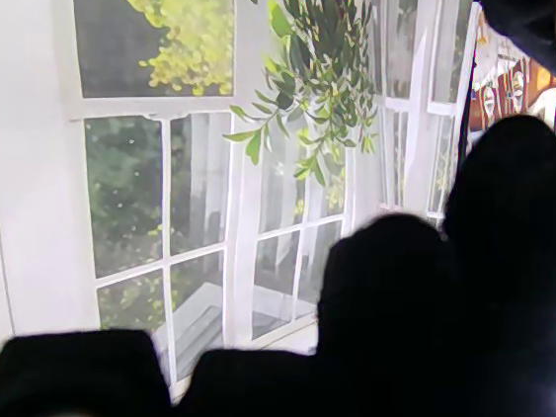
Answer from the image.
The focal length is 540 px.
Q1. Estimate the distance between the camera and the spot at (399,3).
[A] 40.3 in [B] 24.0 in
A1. A

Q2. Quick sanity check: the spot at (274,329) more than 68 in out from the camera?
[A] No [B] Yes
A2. A

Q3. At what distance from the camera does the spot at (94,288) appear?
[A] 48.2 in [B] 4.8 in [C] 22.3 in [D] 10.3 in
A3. C

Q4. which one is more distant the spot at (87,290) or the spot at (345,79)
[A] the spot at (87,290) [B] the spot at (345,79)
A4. B

